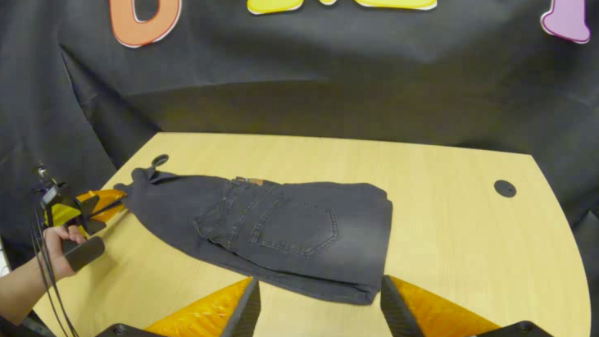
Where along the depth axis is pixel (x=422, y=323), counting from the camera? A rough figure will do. 8 cm
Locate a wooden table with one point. (x=465, y=243)
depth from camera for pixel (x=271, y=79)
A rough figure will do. 57 cm
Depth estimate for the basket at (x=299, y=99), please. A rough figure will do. no basket visible
